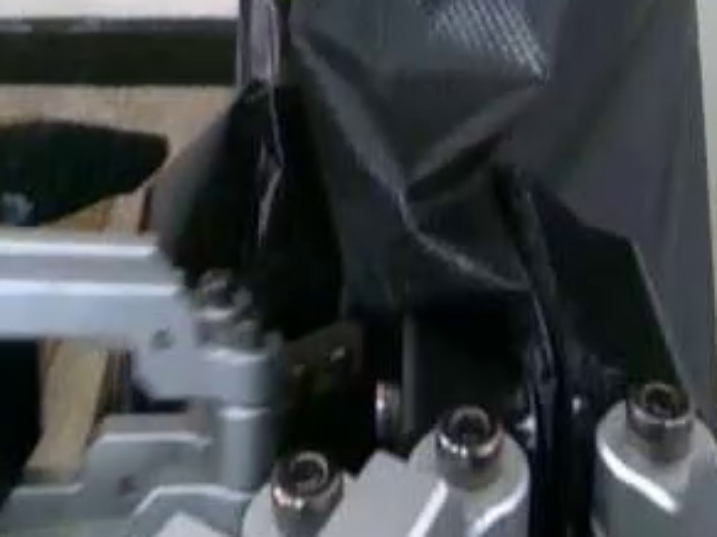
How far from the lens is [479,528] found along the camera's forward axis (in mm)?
85

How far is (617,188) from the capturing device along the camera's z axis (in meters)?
0.127

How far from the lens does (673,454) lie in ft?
0.287

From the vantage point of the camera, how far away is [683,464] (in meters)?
0.087

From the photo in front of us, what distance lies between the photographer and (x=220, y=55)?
61.5 cm

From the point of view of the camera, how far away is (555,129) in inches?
4.65

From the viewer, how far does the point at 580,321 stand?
104 millimetres

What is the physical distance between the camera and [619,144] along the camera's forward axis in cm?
12.7

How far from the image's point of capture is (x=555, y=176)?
0.391 feet
